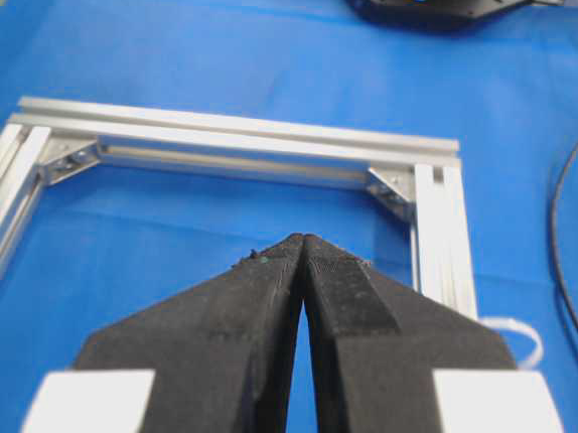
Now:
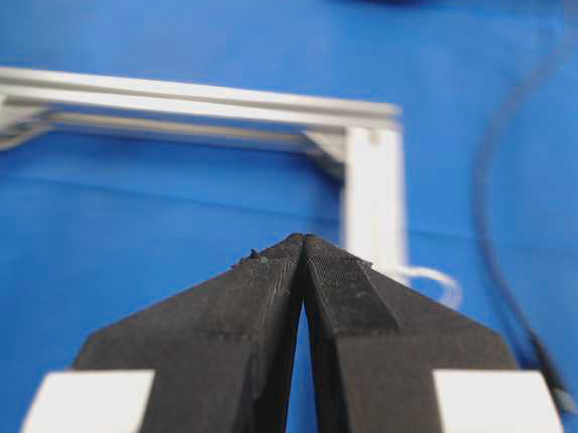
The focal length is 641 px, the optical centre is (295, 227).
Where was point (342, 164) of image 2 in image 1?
[406, 203]
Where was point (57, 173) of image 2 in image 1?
[104, 209]
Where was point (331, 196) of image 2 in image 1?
[398, 238]
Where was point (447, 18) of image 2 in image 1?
[506, 51]
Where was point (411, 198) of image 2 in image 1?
[478, 240]
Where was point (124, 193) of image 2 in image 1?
[173, 231]
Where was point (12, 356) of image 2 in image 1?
hidden
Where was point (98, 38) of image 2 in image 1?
[146, 71]
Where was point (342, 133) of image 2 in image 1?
[404, 170]
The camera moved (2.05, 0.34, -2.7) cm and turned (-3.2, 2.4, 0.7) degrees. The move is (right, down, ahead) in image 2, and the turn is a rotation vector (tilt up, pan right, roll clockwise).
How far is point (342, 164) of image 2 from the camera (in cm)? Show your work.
In image 1: (406, 203)
Lens distortion: small
With the camera's turn undone = (406, 203) rotated by (3.2, -2.4, -0.7) degrees = (378, 166)
Shift in x = 378 - 342 = 36 px
Pixels from centre = 378 - 295 = 83 px
Depth = (focal length × move right - pixels from centre × move ahead) / shift = (641 × 2.05 - 83 × (-2.7)) / 36 = (1314.05 - (-224.1)) / 36 = 1538.15 / 36 = 42.7 cm
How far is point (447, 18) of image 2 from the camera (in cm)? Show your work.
In image 1: (506, 51)
Lens distortion: small
With the camera's turn undone = (506, 51) rotated by (3.2, -2.4, -0.7) degrees = (478, 12)
Shift in x = 478 - 447 = 31 px
Pixels from centre = 478 - 295 = 183 px
Depth = (focal length × move right - pixels from centre × move ahead) / shift = (641 × 2.05 - 183 × (-2.7)) / 31 = (1314.05 - (-494.1)) / 31 = 1808.15 / 31 = 58.3 cm
